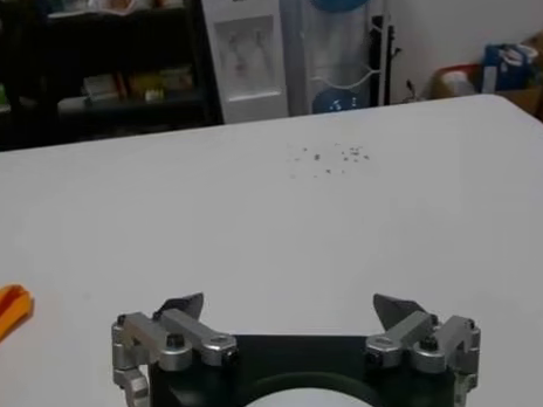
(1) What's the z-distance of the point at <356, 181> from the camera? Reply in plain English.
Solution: The point at <356, 181> has a depth from the camera of 490 mm.
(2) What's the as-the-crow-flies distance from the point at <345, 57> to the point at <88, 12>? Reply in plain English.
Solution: The real-world distance between the point at <345, 57> and the point at <88, 12> is approximately 1205 mm.
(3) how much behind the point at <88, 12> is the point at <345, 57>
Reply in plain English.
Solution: Along the depth axis, the point at <345, 57> lies beyond the point at <88, 12> by 430 mm.
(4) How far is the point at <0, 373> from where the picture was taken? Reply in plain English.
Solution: The point at <0, 373> appears at a camera distance of 319 mm.
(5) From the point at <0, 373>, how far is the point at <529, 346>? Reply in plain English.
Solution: The 3D distance between the point at <0, 373> and the point at <529, 346> comes to 427 mm.
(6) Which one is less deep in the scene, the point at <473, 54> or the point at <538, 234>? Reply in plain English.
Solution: Looking at the point at <473, 54> and the point at <538, 234>, the camera sits closer to the point at <538, 234>.
